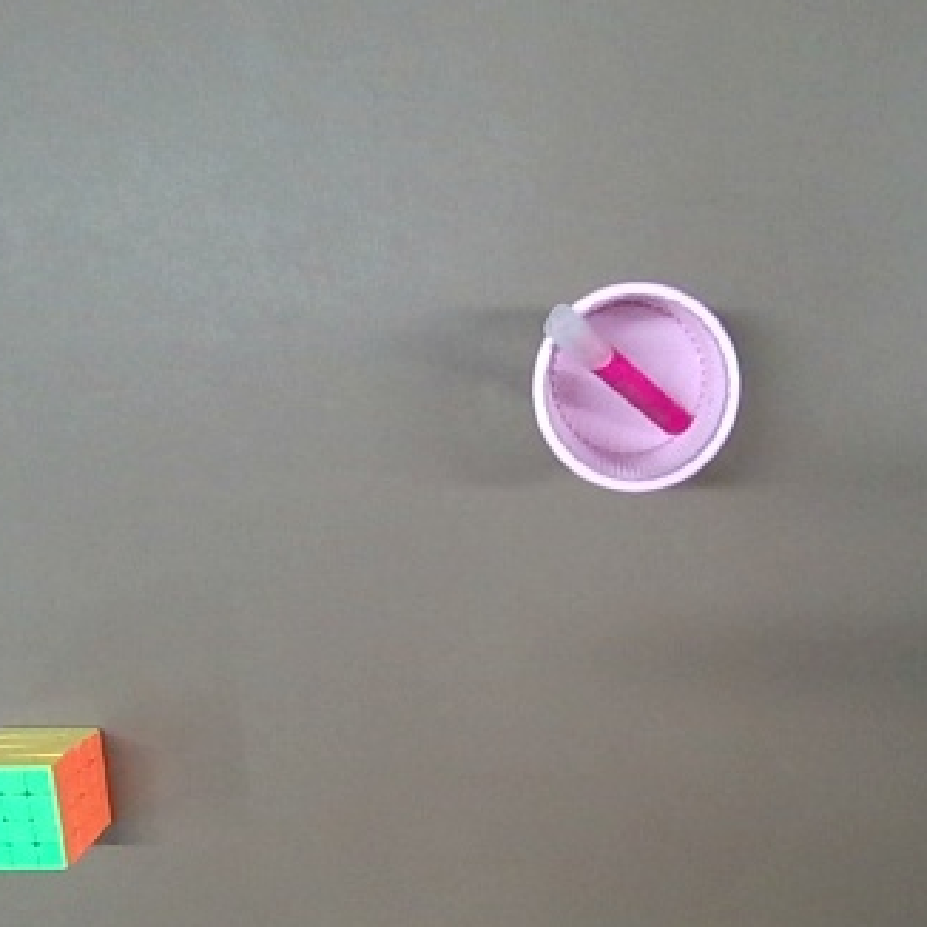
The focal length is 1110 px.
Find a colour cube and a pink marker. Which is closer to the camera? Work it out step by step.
Colour cube: pixel (27, 791), depth ≈ 57.0 cm
Pink marker: pixel (584, 348), depth ≈ 46.8 cm
Depths: 46.8 < 57.0
Closer to the camera: pink marker
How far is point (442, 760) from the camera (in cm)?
62.0
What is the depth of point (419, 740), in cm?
61.8
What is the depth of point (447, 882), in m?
0.638
